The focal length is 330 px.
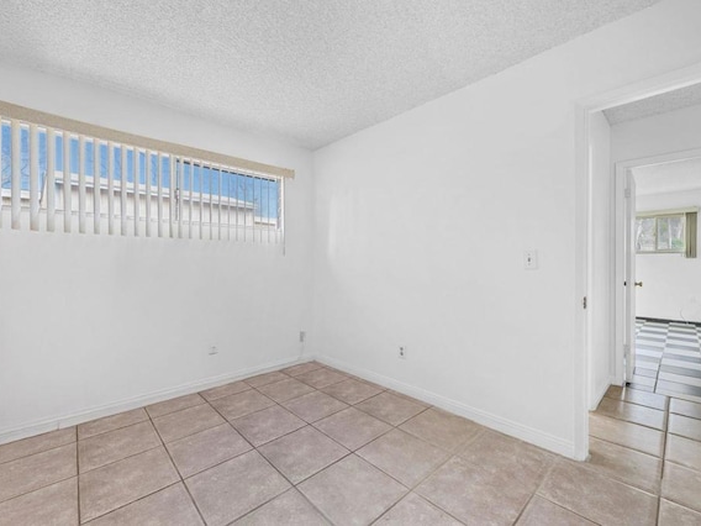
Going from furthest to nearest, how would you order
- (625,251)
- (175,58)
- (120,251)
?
(625,251)
(120,251)
(175,58)

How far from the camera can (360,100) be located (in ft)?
8.92

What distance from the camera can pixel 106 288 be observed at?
99.1 inches

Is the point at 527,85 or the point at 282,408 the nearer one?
the point at 527,85

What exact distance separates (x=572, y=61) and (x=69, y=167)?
345 cm

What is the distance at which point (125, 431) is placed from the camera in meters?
2.26

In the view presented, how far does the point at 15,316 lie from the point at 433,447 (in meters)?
2.89

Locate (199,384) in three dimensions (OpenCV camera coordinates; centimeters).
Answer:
(-139, 111, 299)

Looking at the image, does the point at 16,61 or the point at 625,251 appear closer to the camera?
the point at 16,61

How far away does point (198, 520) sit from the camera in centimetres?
148

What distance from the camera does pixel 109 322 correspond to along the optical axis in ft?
8.28

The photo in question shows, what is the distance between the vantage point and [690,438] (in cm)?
218

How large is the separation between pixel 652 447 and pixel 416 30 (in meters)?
2.92

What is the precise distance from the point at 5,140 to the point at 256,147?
6.06 feet

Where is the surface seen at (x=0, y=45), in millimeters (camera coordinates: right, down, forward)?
(-2141, -1332, 1977)

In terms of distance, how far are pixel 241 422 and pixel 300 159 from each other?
9.06ft

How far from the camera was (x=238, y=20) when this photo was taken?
5.91 feet

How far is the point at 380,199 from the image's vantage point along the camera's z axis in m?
3.14

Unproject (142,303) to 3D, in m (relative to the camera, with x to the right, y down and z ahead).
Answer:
(-1.72, 0.33, 2.68)

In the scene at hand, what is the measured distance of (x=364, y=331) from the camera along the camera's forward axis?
130 inches

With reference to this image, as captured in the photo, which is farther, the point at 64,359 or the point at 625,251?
the point at 625,251

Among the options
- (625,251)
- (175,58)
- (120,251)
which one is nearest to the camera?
(175,58)

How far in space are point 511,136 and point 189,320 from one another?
2.98 m
